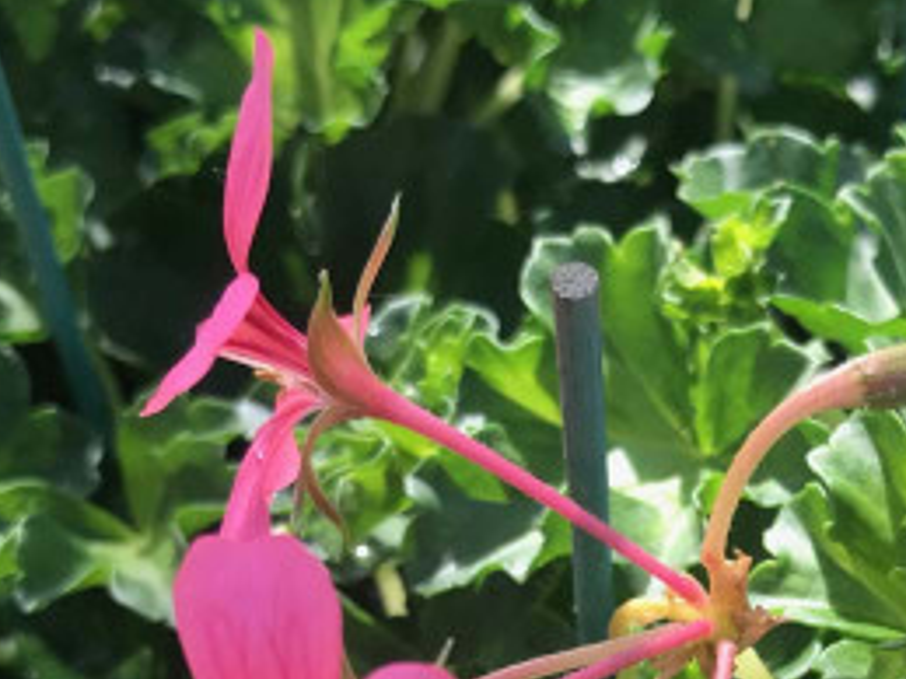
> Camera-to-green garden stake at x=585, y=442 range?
13.3 inches
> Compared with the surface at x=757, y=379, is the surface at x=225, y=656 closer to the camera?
yes
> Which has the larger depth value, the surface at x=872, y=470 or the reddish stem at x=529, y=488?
the surface at x=872, y=470
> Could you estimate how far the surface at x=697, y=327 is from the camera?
16.0 inches
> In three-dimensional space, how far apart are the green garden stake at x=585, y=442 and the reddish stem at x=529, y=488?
1.6 inches
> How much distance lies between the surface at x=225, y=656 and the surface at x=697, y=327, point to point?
6.2 inches
